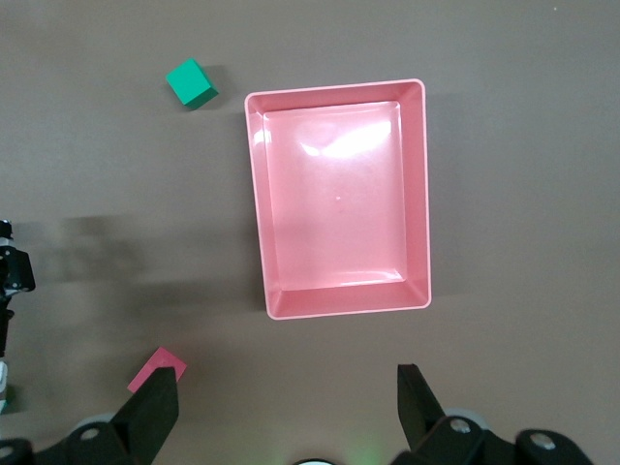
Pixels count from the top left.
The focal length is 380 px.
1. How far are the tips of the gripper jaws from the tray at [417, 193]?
approximately 0.442 metres
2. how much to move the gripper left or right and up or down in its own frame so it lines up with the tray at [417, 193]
right 0.170 metres, up 0.074 metres
